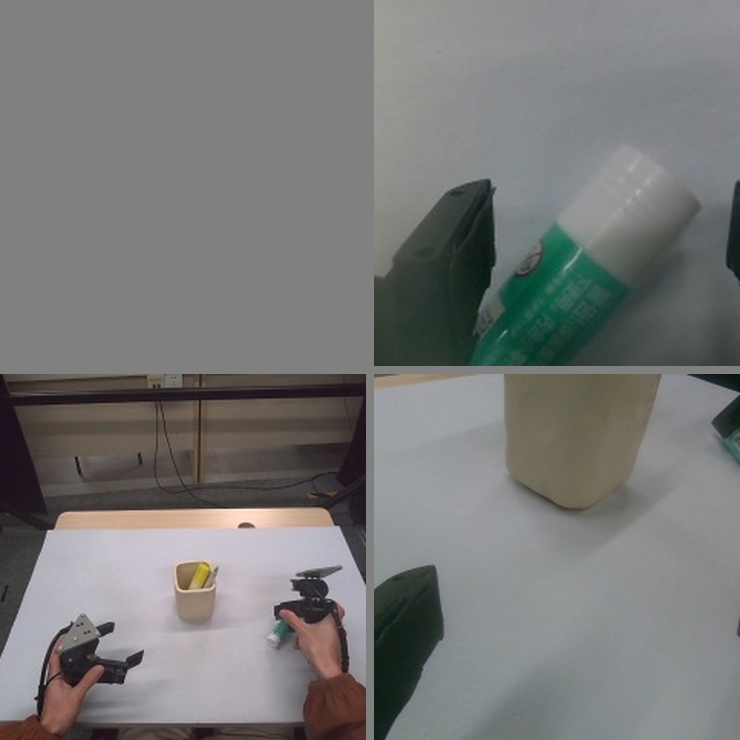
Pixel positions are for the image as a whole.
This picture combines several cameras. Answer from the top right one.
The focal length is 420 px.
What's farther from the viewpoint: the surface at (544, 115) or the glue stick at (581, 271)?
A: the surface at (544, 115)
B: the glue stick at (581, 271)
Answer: A
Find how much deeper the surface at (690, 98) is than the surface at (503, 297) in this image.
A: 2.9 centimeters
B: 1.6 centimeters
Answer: A
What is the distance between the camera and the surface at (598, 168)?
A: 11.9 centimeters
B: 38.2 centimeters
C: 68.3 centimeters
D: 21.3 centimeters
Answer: A
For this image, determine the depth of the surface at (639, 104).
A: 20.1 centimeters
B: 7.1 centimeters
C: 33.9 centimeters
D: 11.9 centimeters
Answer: D
